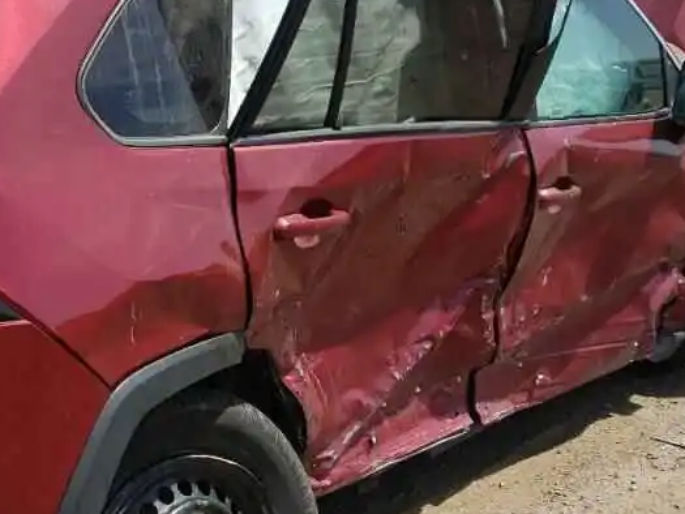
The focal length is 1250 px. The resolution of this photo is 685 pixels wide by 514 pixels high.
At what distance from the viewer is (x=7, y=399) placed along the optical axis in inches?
94.4

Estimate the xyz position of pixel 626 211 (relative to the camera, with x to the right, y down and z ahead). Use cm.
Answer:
(101, -16, 445)

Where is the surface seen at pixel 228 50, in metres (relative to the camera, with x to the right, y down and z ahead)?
(-0.27, -0.49, 2.99)

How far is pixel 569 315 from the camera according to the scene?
433cm

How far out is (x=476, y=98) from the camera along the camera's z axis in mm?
3738

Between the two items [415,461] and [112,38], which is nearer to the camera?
[112,38]

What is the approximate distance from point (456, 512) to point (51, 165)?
219 centimetres

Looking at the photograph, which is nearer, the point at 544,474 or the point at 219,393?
the point at 219,393

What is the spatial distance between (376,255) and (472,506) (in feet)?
4.09

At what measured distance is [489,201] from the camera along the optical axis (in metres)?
3.76

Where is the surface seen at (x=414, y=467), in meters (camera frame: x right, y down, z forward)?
(0.26, 0.76, 4.47)

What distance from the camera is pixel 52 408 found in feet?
8.12

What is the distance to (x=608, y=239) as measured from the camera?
440cm

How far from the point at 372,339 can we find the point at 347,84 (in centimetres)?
71

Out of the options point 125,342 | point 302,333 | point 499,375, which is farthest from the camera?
point 499,375

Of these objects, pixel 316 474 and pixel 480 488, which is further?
pixel 480 488

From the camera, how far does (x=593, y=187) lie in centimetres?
422

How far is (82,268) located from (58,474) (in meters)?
0.42

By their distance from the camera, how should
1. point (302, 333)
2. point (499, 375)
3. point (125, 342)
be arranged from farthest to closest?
1. point (499, 375)
2. point (302, 333)
3. point (125, 342)

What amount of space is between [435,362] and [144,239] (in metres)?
1.35

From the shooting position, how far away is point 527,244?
13.0 feet

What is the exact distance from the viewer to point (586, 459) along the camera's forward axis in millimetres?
4630

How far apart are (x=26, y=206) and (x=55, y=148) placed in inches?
5.9
